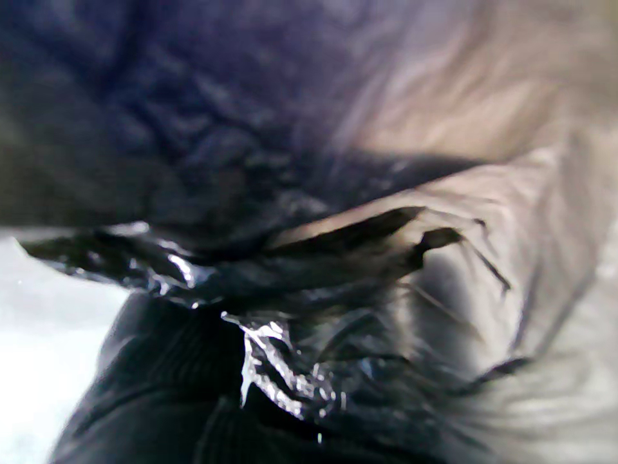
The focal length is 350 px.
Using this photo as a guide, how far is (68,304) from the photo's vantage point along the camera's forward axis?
0.495m

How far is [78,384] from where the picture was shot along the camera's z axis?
0.438 meters

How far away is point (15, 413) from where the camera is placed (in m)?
0.424

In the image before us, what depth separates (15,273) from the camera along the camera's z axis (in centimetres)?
52.9

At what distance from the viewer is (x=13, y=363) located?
456mm

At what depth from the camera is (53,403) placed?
1.403 feet
